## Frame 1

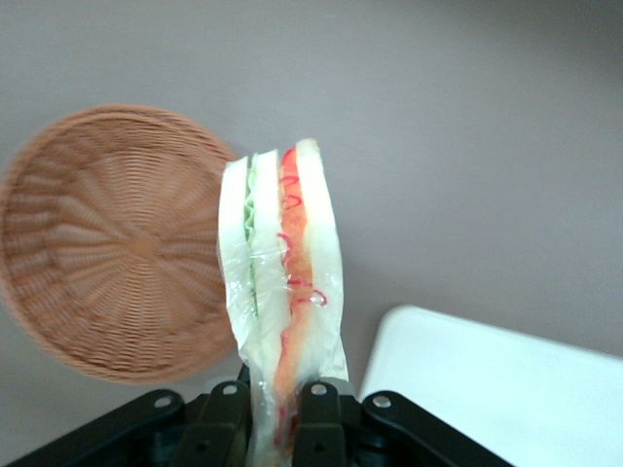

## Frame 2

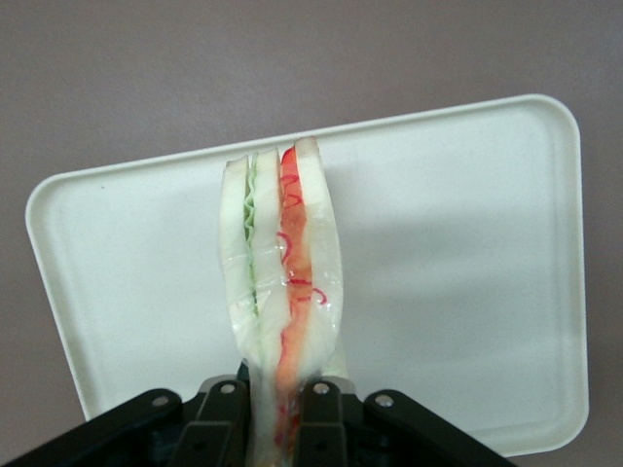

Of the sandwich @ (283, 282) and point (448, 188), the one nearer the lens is the sandwich @ (283, 282).
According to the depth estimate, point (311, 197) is 15.7 cm from the camera.
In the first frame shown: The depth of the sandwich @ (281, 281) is 14.5 cm.
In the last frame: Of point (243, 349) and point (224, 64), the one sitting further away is point (224, 64).
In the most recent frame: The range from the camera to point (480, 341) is 28.6 cm.
